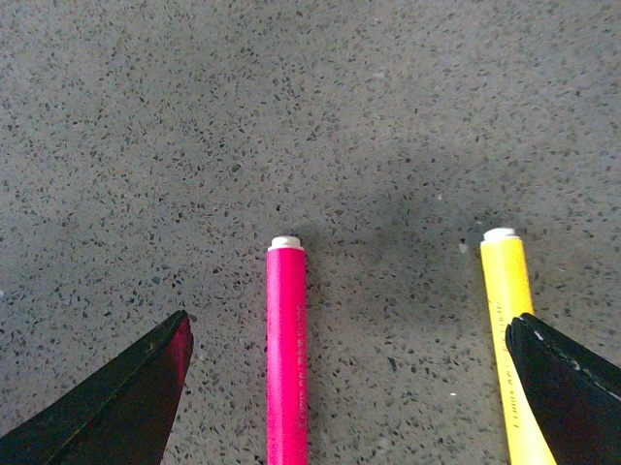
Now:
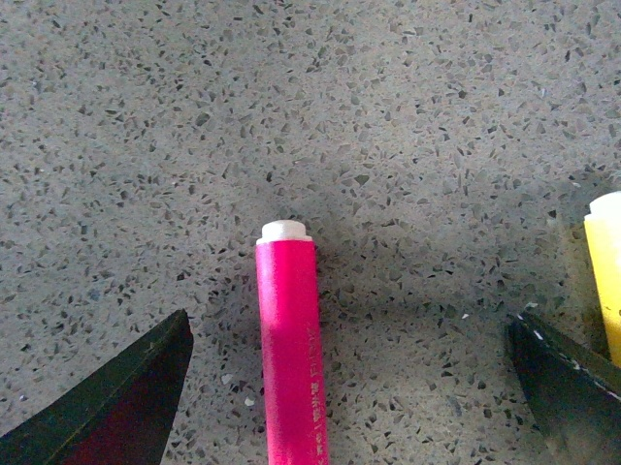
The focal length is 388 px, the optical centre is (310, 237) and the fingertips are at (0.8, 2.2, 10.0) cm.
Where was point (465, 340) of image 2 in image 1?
[401, 321]
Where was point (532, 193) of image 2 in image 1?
[450, 226]
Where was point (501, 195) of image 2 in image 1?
[429, 227]
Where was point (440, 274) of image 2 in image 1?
[387, 277]
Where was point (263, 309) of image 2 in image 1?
[270, 293]
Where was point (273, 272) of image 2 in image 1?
[277, 270]
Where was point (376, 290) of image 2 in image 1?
[345, 285]
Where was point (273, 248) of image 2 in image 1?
[278, 253]
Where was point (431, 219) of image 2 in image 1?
[383, 240]
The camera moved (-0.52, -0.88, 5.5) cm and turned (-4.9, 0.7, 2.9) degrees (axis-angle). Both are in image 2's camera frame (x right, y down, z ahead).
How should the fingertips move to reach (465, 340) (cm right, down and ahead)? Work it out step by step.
Match in image 1: (401, 321)
Lens distortion: small
Without the rotation = (401, 321) rotated by (4.9, -0.7, -2.9) degrees = (398, 282)
Disparity in x = 398 - 465 = -67 px
Pixels from centre = 398 - 310 = 88 px
Depth = (focal length · move right - pixels from centre · move ahead) / disparity = (388 · (-0.52) - 88 · 5.5) / (-67) = (-201.76 - 484) / (-67) = -685.76 / (-67) = 10.2 cm
Right of the camera = (x - centre x) · depth / focal length = (465 - 310) · 10.2 / 388 = 4.1 cm
Down from the camera = (y - centre y) · depth / focal length = (340 - 237) · 10.2 / 388 = 2.7 cm
Offset = (right, down, depth) - fingertips = (4.1, 2.7, 10.2) - (0.8, 2.2, 10.0) = (3.3, 0.5, 0.2) cm
Between the fingers? maybe
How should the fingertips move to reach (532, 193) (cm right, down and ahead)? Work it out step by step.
Match in image 1: (450, 226)
Lens distortion: small
Without the rotation = (450, 226) rotated by (4.9, -0.7, -2.9) degrees = (444, 186)
Disparity in x = 444 - 532 = -88 px
Pixels from centre = 444 - 310 = 134 px
Depth = (focal length · move right - pixels from centre · move ahead) / disparity = (388 · (-0.52) - 134 · 5.5) / (-88) = (-201.76 - 737) / (-88) = -938.76 / (-88) = 10.7 cm
Right of the camera = (x - centre x) · depth / focal length = (532 - 310) · 10.7 / 388 = 6.1 cm
Down from the camera = (y - centre y) · depth / focal length = (193 - 237) · 10.7 / 388 = -1.2 cm
Offset = (right, down, depth) - fingertips = (6.1, -1.2, 10.7) - (0.8, 2.2, 10.0) = (5.3, -3.4, 0.7) cm
Between the fingers? no
